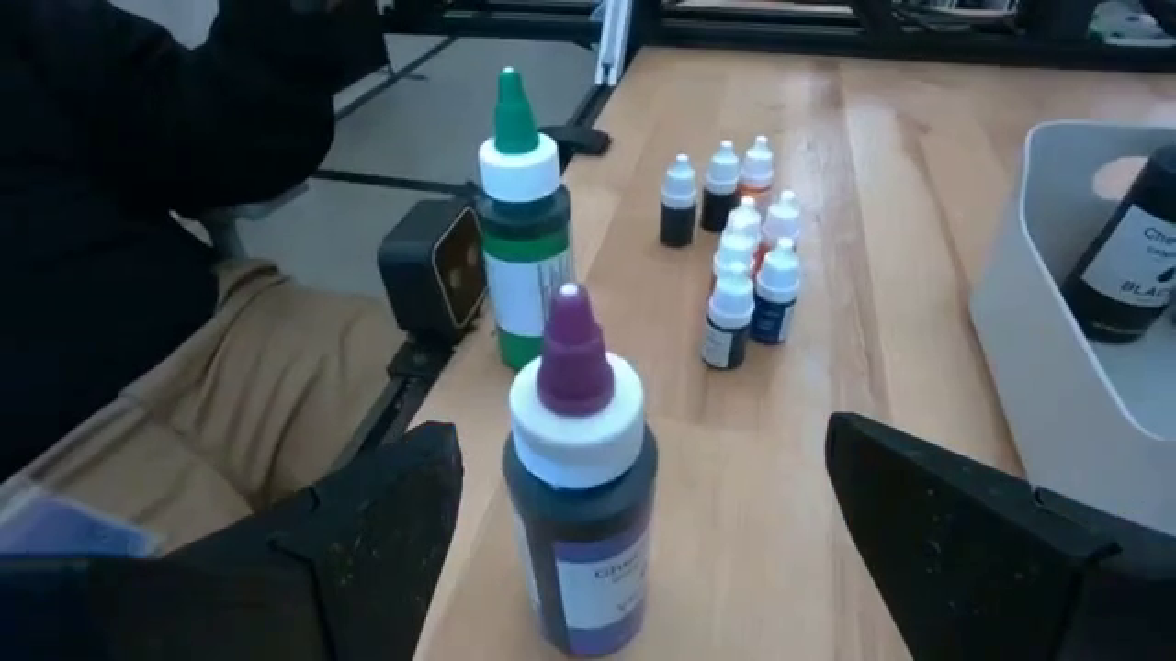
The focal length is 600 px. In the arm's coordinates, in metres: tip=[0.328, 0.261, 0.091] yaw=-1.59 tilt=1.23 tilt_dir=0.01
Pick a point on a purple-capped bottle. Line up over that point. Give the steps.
Purple-capped bottle: at (579, 481)
Spot straight below the gripper: (650, 520)
Error right in the picture ≈ -0.014 m
Error up in the picture ≈ 0.002 m
Picture right, in the arm's axes = (cos(yaw), sin(yaw)) = (cos(-1.59), sin(-1.59)) = (-0.019, -1.000)
Picture up, in the arm's axes = (-sin(yaw), cos(yaw)) = (1.000, -0.019)
Move = error right × picture right + error up × picture up = -0.014 × (-0.019, -1.000) + 0.002 × (1.000, -0.019) = (0.002, 0.014) m
Goal = tip + move = (0.328, 0.261) + (0.002, 0.014) = (0.330, 0.275) m
Length of the move = √(0.002² + 0.014²) = 0.014 m
Lined up already (within 0.02 m)? 0.014 < 0.02, so yes
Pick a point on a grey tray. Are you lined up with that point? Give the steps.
Grey tray: at (1066, 331)
Spot straight below the gripper: (650, 520)
Error right in the picture ≈ 0.137 m
Error up in the picture ≈ 0.075 m
Picture right, in the arm's axes = (cos(yaw), sin(yaw)) = (cos(-1.59), sin(-1.59)) = (-0.019, -1.000)
Picture up, in the arm's axes = (-sin(yaw), cos(yaw)) = (1.000, -0.019)
Move = error right × picture right + error up × picture up = 0.137 × (-0.019, -1.000) + 0.075 × (1.000, -0.019) = (0.072, -0.138) m
Goal = tip + move = (0.328, 0.261) + (0.072, -0.138) = (0.400, 0.123) m
Length of the move = √(0.072² + (-0.138)²) = 0.156 m
Lined up (within 0.02 m)? 0.156 ≥ 0.02, so no
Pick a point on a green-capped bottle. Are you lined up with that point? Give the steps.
Green-capped bottle: at (524, 219)
Spot straight below the gripper: (650, 520)
Error right in the picture ≈ -0.035 m
Error up in the picture ≈ 0.114 m
Picture right, in the arm's axes = (cos(yaw), sin(yaw)) = (cos(-1.59), sin(-1.59)) = (-0.019, -1.000)
Picture up, in the arm's axes = (-sin(yaw), cos(yaw)) = (1.000, -0.019)
Move = error right × picture right + error up × picture up = -0.035 × (-0.019, -1.000) + 0.114 × (1.000, -0.019) = (0.115, 0.033) m
Goal = tip + move = (0.328, 0.261) + (0.115, 0.033) = (0.443, 0.294) m
Length of the move = √(0.115² + 0.033²) = 0.120 m
Lined up (within 0.02 m)? 0.120 ≥ 0.02, so no
